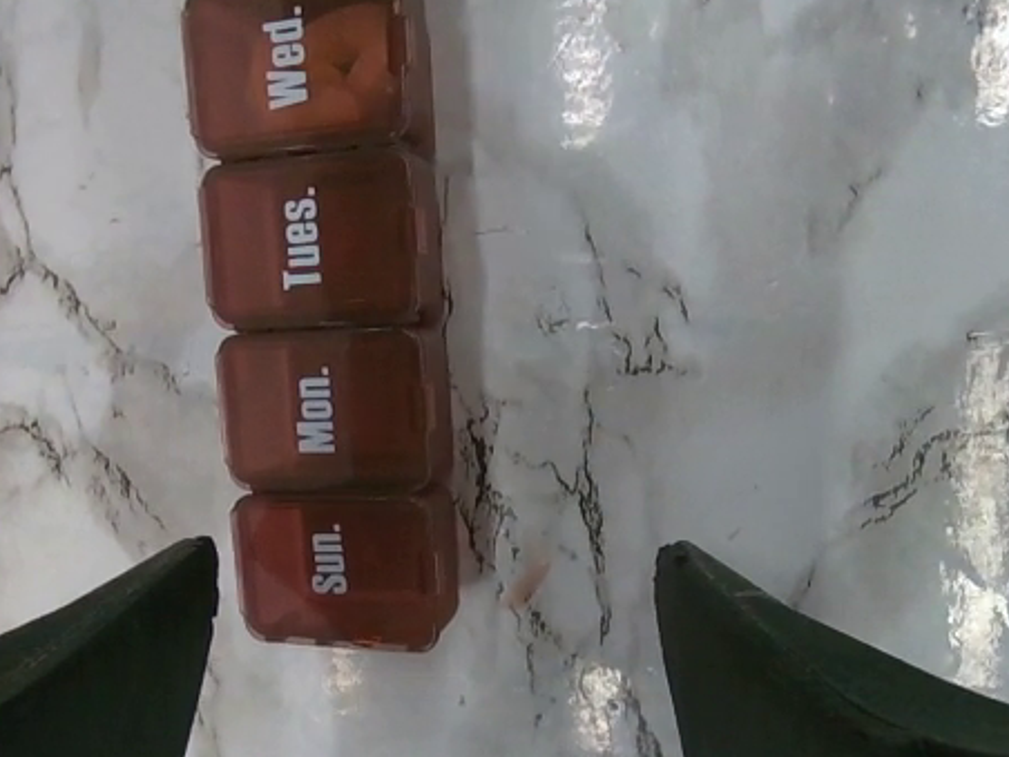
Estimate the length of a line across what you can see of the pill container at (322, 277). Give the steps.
Real size ≈ 4.1 cm
Edges: (207, 287), (441, 268)
Size in pixels = √((441 − 207)² + (287 − 268)²) = 235 px
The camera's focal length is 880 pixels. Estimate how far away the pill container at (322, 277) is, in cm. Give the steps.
Depth = focal length × real size ÷ size in pixels = 880 × 4.1 ÷ 235 = 15.4 cm
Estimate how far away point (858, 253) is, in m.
0.142
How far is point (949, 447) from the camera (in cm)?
14.3
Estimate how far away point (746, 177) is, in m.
0.144
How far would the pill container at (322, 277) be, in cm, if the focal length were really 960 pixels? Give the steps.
Depth = focal length × real size ÷ size in pixels = 960 × 4.1 ÷ 235 = 16.7 cm
